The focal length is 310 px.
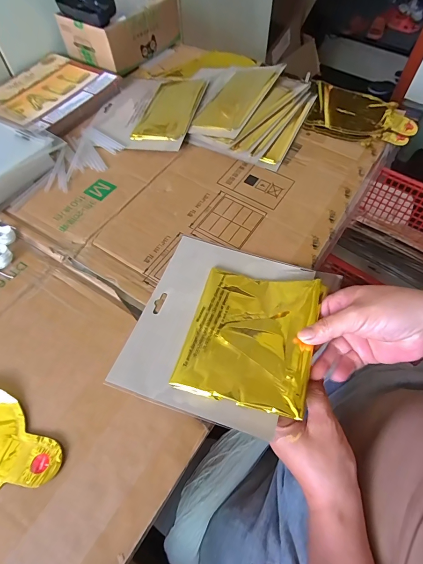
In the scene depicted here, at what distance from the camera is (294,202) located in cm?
43.1

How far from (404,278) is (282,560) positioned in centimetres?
53.9

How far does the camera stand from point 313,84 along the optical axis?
1.859 feet

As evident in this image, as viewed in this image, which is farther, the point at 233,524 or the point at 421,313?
the point at 233,524

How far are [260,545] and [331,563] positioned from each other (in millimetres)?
121

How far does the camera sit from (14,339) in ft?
1.05

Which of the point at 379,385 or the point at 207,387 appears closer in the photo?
the point at 207,387

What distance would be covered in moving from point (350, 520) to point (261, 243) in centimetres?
28.7

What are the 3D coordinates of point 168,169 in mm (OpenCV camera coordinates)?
(-60, -158, 460)

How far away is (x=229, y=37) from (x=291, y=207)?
1305 millimetres

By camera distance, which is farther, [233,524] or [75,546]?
[233,524]

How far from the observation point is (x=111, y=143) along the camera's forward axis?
487 mm

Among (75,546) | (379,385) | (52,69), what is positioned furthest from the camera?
(52,69)

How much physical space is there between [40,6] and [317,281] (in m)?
1.02

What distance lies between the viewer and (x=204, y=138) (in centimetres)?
47.9

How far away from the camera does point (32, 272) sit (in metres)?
0.37

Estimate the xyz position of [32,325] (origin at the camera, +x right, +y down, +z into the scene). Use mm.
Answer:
(-187, 47, 329)

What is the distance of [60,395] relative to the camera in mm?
293

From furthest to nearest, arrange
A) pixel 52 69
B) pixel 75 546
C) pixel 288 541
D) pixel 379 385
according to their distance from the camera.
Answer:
pixel 52 69, pixel 379 385, pixel 288 541, pixel 75 546

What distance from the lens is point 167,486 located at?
0.829 ft

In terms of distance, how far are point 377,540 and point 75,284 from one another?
0.37 meters

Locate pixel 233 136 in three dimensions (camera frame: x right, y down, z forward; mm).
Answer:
(32, -205, 464)

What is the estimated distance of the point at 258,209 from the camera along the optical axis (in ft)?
1.39
